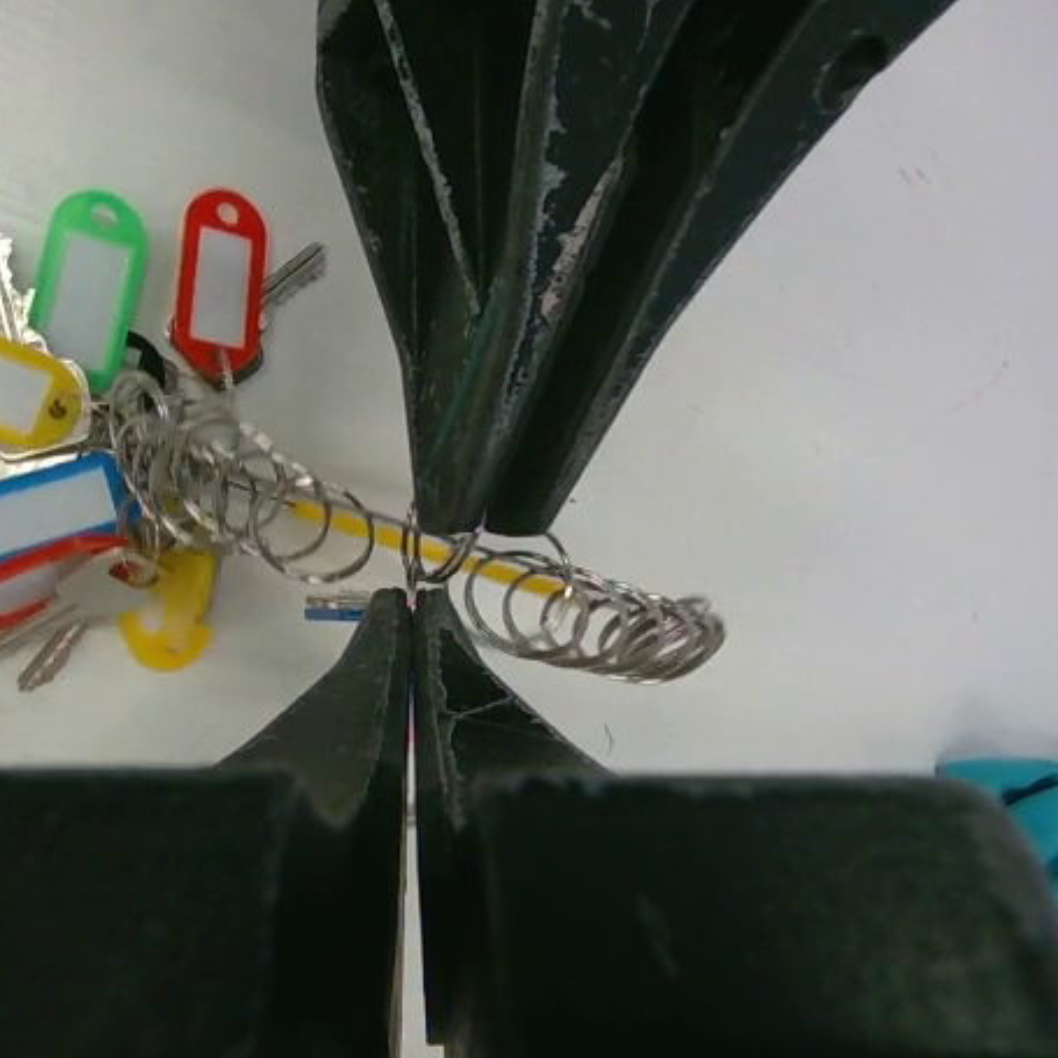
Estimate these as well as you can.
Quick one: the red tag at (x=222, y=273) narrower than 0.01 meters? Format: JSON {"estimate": false}
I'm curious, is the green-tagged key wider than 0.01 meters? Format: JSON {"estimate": true}
